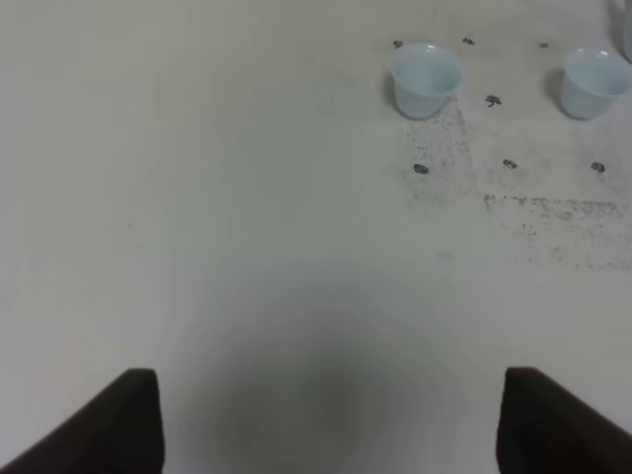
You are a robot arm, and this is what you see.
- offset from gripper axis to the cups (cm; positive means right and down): 8.3, -0.6
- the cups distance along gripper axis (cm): 39.1
